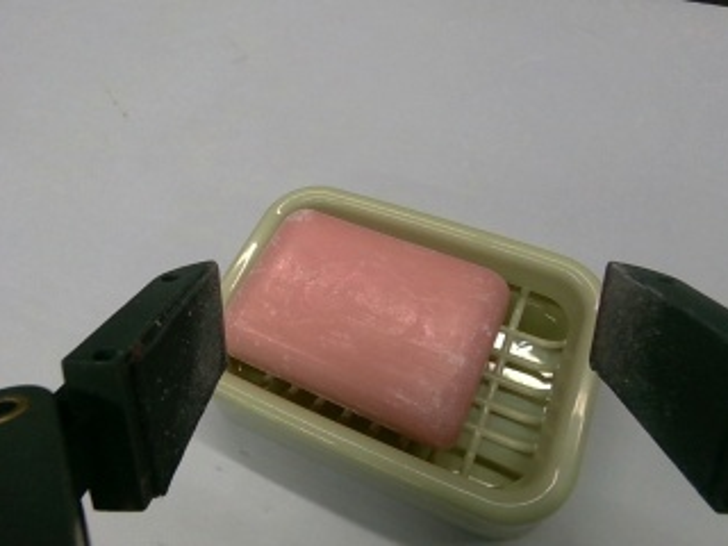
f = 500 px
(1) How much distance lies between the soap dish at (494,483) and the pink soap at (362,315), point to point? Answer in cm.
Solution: roughly 6.0 centimeters
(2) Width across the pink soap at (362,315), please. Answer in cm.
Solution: roughly 5.1 centimeters
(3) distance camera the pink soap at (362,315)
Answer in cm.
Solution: roughly 14.2 centimeters
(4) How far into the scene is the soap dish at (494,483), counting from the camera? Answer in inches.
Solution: roughly 5.5 inches
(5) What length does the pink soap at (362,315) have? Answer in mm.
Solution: roughly 75 millimeters
